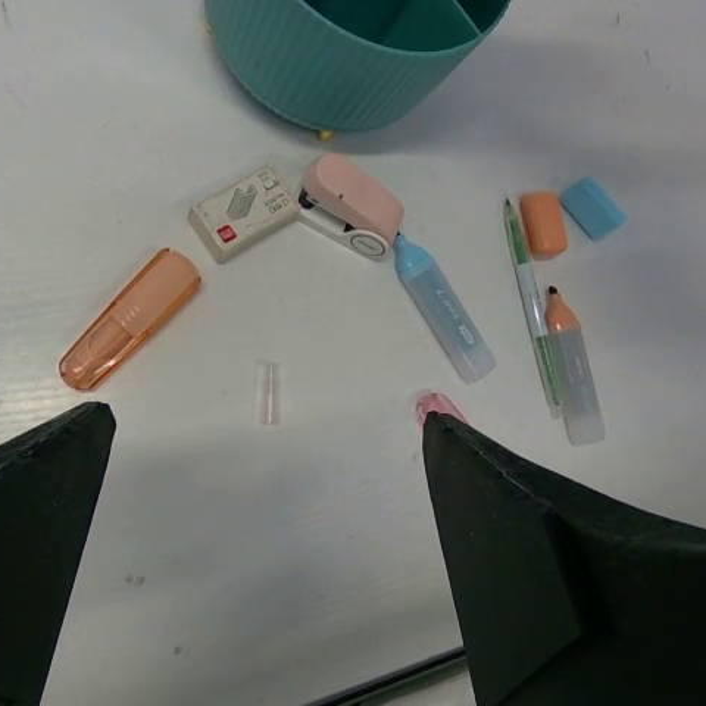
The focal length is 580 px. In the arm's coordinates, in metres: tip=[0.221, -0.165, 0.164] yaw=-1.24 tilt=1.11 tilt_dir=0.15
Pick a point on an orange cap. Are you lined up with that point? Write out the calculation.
Orange cap: at (128, 318)
Spot straight below the gripper: (172, 447)
Gap right in the picture: about -0.027 m
Gap up in the picture: about 0.061 m
Picture right, in the arm's axes = (cos(yaw), sin(yaw)) = (cos(-1.24), sin(-1.24)) = (0.325, -0.946)
Picture up, in the arm's axes = (-sin(yaw), cos(yaw)) = (0.946, 0.325)
Move = gap right * picture right + gap up * picture up = -0.027 * (0.325, -0.946) + 0.061 * (0.946, 0.325) = (0.049, 0.045) m
New position = tip + move = (0.221, -0.165) + (0.049, 0.045) = (0.270, -0.120) m
Length of the move = sqrt(0.049^2 + 0.045^2) = 0.067 m
Lined up (within 0.02 m)? 0.067 >= 0.02, so no
